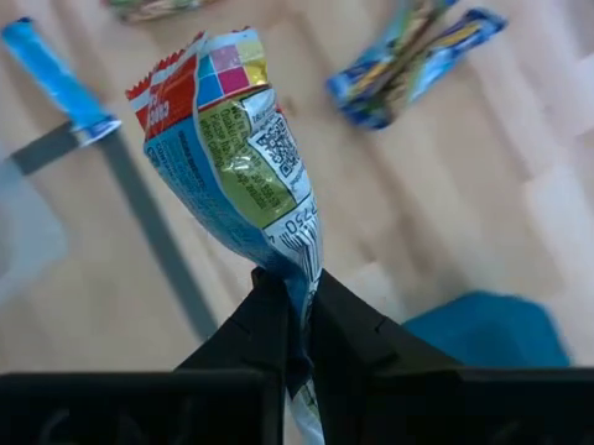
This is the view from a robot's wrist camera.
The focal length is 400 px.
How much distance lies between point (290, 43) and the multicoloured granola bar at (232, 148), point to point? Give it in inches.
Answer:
11.9 in.
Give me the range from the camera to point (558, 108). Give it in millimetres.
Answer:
353 mm.
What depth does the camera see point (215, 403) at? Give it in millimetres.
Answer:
35 mm.
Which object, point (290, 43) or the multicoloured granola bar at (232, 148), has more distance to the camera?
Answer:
Point (290, 43).
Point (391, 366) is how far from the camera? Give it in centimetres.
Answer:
6.0 cm.
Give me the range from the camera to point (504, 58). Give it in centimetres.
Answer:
34.8 cm.
